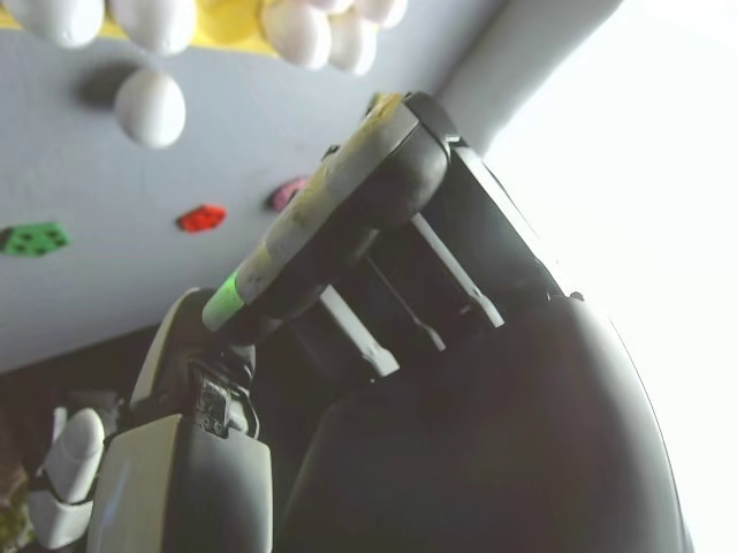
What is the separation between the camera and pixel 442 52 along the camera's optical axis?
0.39 m

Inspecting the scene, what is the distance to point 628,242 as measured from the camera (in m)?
0.41

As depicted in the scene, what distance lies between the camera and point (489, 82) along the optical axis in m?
0.41

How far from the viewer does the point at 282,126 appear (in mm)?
369

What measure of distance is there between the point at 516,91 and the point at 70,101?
1.262 ft

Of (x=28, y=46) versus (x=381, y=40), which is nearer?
(x=28, y=46)

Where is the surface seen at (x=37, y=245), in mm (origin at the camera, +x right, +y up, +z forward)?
(-314, 37, 325)

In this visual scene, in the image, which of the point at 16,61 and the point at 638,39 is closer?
the point at 16,61

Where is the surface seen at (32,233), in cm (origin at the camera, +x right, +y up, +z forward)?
(-30.7, 4.6, 31.4)

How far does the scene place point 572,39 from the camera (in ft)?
1.11

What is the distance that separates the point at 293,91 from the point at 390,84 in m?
0.12

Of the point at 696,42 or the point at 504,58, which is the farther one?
the point at 504,58

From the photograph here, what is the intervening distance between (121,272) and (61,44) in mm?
351

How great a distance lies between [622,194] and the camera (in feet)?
1.28

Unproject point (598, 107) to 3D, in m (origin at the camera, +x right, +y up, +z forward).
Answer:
(0.205, 0.177, 0.366)

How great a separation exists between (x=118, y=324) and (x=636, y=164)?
710 mm

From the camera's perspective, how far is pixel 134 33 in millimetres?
177

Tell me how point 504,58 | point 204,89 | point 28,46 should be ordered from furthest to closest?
point 504,58 > point 204,89 > point 28,46

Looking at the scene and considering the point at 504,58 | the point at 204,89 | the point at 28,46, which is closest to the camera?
the point at 28,46

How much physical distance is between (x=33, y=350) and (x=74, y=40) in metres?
0.51

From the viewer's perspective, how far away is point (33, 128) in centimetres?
23.9

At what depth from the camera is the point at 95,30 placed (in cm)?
16.4

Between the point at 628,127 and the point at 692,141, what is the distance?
5.6cm
